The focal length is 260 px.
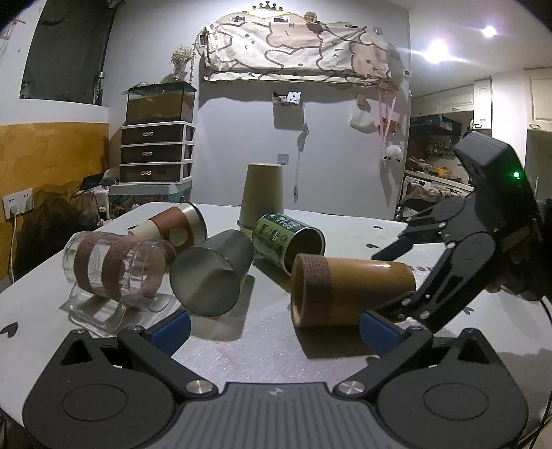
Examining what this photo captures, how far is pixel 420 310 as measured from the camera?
0.532 ft

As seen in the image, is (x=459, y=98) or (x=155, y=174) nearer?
(x=155, y=174)

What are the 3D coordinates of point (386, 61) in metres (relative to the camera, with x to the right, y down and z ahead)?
(0.554, -0.955, 0.936)

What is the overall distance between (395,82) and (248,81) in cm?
75.6

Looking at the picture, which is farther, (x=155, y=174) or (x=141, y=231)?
(x=155, y=174)

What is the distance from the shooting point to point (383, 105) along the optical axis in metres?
1.073

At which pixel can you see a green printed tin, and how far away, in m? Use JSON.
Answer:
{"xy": [286, 238], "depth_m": 0.321}

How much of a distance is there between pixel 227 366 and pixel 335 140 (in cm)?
122.3

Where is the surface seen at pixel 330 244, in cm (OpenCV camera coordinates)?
(10.5, -1.6, 48.7)

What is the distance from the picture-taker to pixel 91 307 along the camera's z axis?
22.7 centimetres

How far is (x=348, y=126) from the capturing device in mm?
1142

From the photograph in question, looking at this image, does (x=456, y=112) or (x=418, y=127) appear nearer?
(x=456, y=112)

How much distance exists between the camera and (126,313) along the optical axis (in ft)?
0.768

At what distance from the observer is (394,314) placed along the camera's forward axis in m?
0.185

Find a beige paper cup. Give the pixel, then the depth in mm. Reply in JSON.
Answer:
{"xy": [262, 197], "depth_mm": 395}

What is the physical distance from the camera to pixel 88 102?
95.2cm

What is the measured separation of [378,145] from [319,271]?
1.211 metres

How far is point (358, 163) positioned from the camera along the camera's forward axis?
47.70 inches

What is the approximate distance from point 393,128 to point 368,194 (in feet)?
1.267
